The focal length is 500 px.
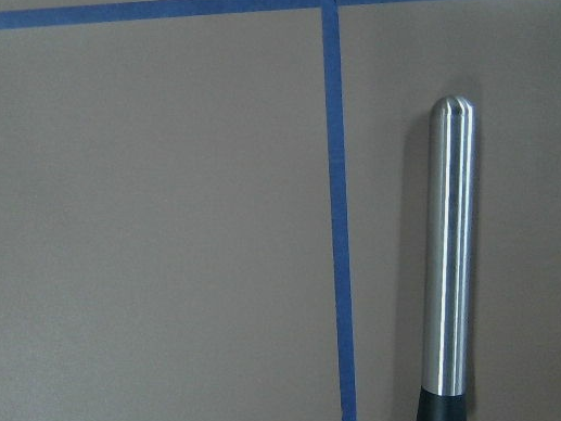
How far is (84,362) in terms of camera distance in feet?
1.004

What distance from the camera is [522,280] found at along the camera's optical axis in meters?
0.319

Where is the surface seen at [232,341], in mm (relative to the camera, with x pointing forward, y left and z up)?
(311, 30, -82)

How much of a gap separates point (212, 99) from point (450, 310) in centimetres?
18.7

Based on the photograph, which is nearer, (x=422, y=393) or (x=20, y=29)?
(x=20, y=29)

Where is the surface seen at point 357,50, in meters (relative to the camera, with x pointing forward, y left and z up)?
(0.300, -0.044, 0.093)

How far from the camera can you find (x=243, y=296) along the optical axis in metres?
0.309

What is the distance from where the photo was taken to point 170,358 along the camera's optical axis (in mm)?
309

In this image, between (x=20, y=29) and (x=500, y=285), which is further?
(x=500, y=285)

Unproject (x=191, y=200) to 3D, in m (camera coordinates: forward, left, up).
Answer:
(0.302, 0.053, 0.006)

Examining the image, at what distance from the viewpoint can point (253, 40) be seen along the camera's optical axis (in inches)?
11.64

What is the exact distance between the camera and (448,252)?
296 mm

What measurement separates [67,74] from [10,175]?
69mm

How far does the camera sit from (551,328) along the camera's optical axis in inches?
12.71

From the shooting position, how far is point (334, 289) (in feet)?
1.023

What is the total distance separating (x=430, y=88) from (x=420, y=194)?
62mm

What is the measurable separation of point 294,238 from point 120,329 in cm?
12.1

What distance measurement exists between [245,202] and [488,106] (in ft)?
0.506

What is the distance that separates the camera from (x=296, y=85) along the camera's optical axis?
0.300 metres

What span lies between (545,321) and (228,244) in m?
0.204
